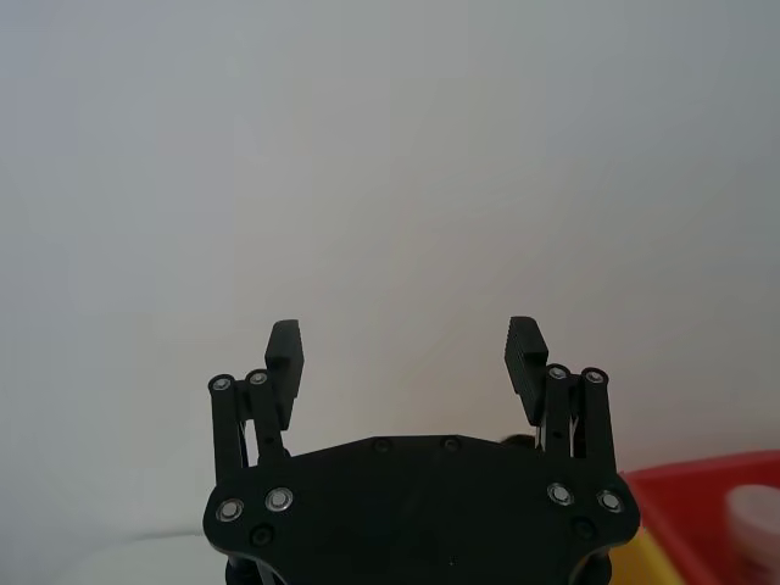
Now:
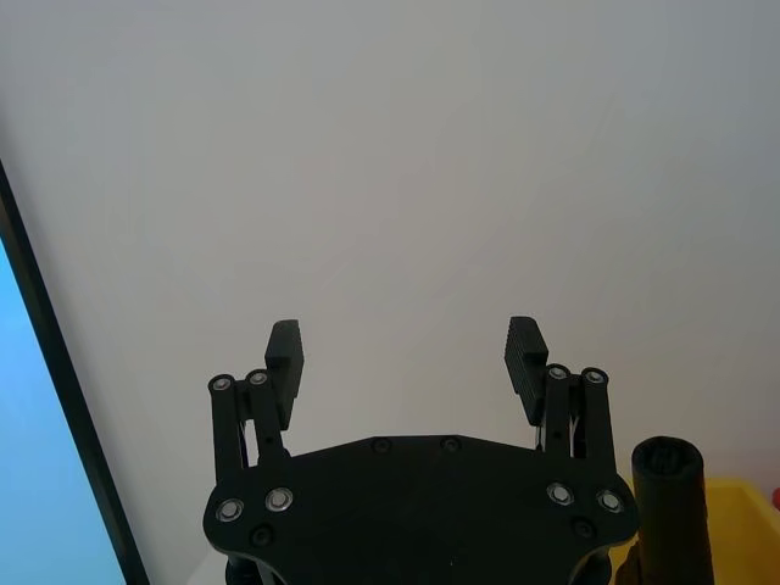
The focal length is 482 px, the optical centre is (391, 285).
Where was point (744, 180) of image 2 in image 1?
[601, 187]
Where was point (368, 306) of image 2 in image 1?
[239, 311]
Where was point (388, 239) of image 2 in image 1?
[258, 240]
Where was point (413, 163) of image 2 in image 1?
[283, 160]
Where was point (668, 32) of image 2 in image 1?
[531, 41]
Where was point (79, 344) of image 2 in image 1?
out of view
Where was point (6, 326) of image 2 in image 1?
out of view
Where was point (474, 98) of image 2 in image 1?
[345, 94]
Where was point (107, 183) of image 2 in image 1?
out of view
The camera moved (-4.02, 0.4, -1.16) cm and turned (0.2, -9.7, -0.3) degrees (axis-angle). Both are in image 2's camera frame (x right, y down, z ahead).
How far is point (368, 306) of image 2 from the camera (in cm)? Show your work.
Match in image 1: (239, 311)
Lens distortion: small
With the camera's turn undone = (239, 311) rotated by (-0.2, 9.7, 0.3) degrees = (325, 311)
Disparity in x = 325 − 368 = -43 px
Pixels from centre = 325 − 391 = -66 px
Depth = (focal length × move right − pixels from centre × move ahead) / disparity = (482 × (-4.02) − (-66) × (-1.16)) / (-43) = (-1937.64 − 76.56) / (-43) = -2014.2 / (-43) = 46.8 cm
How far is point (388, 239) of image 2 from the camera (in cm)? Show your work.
Match in image 1: (258, 240)
Lens distortion: small
With the camera's turn undone = (258, 240) rotated by (-0.2, 9.7, 0.3) degrees = (343, 243)
Disparity in x = 343 − 388 = -45 px
Pixels from centre = 343 − 391 = -48 px
Depth = (focal length × move right − pixels from centre × move ahead) / disparity = (482 × (-4.02) − (-48) × (-1.16)) / (-45) = (-1937.64 − 55.68) / (-45) = -1993.32 / (-45) = 44.3 cm
